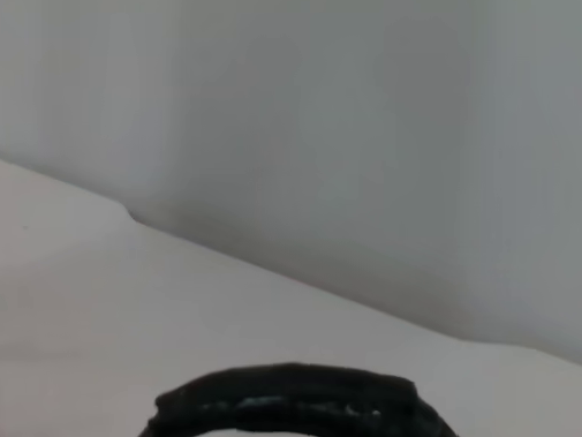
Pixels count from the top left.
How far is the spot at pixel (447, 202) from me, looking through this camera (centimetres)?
Approximately 50.4 centimetres.
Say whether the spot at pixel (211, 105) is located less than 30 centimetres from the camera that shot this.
No.
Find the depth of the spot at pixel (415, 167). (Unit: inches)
Approximately 20.1 inches.
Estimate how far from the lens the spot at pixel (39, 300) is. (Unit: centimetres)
Approximately 50.3 centimetres.
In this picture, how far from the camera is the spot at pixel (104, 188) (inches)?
Approximately 28.0 inches.
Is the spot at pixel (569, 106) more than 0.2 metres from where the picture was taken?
Yes.
